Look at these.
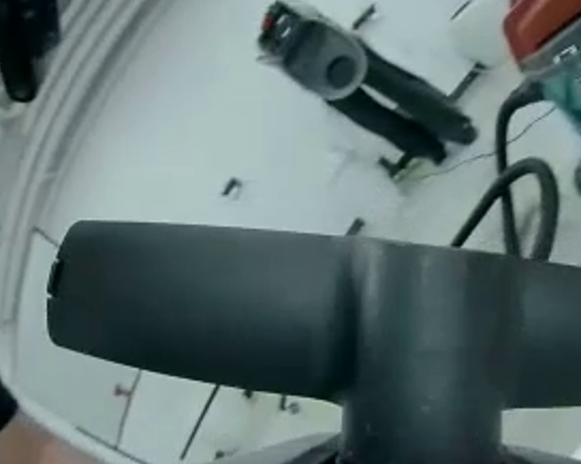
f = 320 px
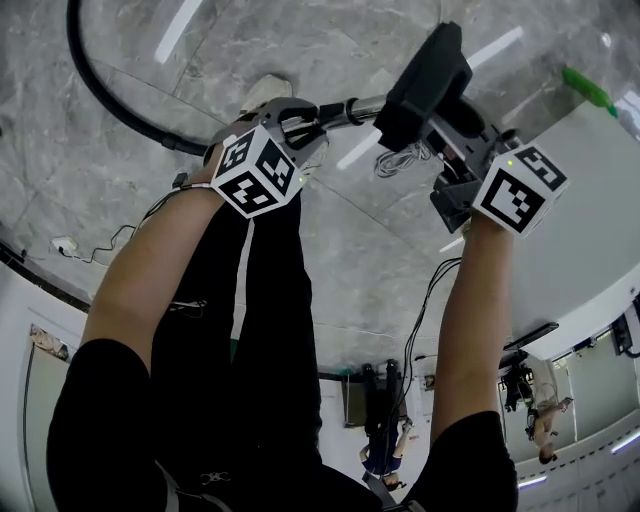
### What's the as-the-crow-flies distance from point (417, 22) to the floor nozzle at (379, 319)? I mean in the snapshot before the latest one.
approx 3.01 m

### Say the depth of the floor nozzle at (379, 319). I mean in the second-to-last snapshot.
0.08 m, roughly.

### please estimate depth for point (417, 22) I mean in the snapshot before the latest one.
Maybe 2.35 m.

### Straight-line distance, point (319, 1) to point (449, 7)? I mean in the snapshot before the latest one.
Roughly 1.06 m in a straight line.

